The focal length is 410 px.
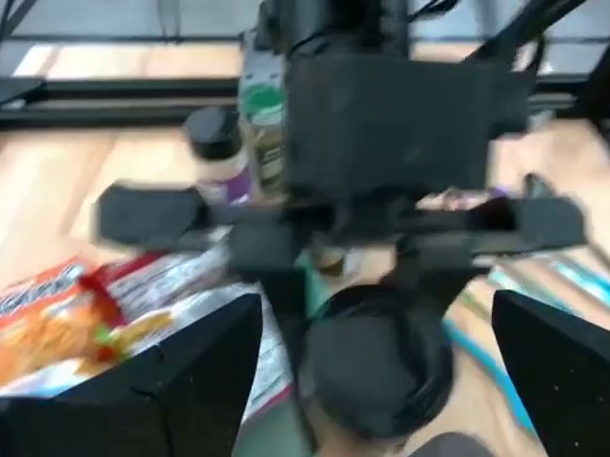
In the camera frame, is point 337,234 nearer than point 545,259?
Yes

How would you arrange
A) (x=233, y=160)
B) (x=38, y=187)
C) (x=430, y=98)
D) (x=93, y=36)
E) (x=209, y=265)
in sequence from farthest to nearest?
(x=93, y=36), (x=38, y=187), (x=233, y=160), (x=209, y=265), (x=430, y=98)

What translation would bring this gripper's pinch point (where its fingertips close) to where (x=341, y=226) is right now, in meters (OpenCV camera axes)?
(-0.005, -0.021, 0.045)

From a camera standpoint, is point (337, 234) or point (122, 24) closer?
point (337, 234)

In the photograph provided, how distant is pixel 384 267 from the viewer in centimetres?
37.8

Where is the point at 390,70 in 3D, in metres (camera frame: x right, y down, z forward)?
(0.022, -0.039, 0.101)

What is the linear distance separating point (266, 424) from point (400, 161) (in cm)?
25.7

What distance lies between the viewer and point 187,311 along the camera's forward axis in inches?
10.26

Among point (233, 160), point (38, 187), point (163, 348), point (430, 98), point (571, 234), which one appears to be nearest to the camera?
point (163, 348)

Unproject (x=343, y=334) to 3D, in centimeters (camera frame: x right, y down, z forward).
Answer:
(1.2, 3.2, 12.3)

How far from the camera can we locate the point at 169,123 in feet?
1.636

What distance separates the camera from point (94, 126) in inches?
19.63

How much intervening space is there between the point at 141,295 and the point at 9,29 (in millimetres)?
2797

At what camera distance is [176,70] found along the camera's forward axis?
56.8cm

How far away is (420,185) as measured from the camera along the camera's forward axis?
105 millimetres

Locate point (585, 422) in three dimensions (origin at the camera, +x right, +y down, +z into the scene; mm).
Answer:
(50, 34, 68)

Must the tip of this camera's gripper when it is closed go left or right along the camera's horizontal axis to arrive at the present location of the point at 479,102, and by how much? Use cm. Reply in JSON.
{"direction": "right", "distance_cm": 2.7}

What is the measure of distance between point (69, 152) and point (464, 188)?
0.485 m

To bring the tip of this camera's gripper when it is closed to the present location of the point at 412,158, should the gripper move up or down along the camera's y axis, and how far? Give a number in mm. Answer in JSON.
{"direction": "up", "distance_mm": 38}

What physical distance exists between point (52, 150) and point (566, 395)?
1.760 feet

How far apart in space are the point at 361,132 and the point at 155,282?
20.5cm

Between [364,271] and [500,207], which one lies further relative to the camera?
[364,271]

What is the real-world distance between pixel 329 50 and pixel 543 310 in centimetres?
12.4

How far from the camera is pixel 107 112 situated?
1.623 ft

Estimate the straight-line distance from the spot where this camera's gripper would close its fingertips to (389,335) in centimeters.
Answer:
2.0

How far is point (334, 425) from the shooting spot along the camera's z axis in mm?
111

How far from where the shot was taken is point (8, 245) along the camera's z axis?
1.322 ft
